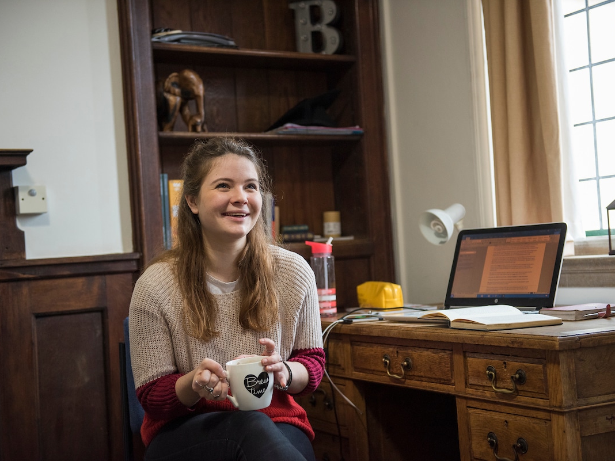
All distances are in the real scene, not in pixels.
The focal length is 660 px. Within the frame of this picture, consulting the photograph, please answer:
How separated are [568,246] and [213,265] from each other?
3.93 ft

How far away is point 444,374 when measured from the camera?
5.72 feet

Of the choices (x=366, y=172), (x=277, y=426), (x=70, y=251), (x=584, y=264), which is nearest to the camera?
(x=277, y=426)

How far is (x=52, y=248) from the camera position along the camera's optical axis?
2.44m

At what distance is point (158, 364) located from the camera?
5.10 ft

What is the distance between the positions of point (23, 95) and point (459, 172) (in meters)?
1.66

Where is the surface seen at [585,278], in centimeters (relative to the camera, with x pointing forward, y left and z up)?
(209, -88, -15)

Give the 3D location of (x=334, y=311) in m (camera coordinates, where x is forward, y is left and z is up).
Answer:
(2.35, -0.10, -0.29)

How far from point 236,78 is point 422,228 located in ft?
3.86

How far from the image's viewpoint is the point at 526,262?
6.54 feet

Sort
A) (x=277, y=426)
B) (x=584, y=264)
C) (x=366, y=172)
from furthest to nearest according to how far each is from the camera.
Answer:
(x=366, y=172)
(x=584, y=264)
(x=277, y=426)

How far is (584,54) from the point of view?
2.29 meters

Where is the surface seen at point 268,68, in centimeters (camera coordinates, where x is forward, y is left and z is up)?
(300, 18, 73)

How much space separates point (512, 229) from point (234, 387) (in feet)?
3.71

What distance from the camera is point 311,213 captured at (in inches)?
121

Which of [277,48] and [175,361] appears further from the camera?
[277,48]

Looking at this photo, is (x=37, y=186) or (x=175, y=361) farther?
(x=37, y=186)

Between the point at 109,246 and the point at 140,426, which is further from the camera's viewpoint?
the point at 109,246

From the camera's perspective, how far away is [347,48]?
3.01 meters

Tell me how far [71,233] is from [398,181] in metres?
1.39

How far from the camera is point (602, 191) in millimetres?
2238

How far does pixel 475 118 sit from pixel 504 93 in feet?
0.56

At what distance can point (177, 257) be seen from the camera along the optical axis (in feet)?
5.59
